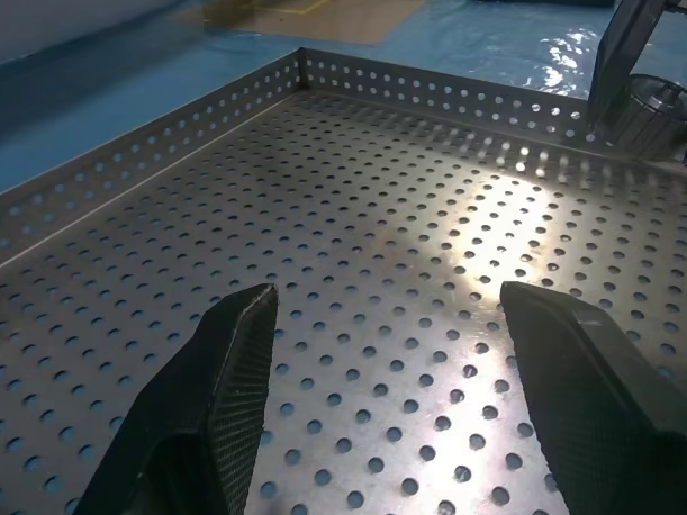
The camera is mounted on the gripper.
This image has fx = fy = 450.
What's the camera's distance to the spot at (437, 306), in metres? 0.237 metres
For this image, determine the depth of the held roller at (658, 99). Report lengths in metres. 0.298 metres
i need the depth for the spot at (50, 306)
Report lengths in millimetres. 246 millimetres
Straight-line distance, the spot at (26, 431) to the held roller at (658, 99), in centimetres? 41.2 centimetres
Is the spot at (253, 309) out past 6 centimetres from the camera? yes
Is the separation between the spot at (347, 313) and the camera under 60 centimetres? yes
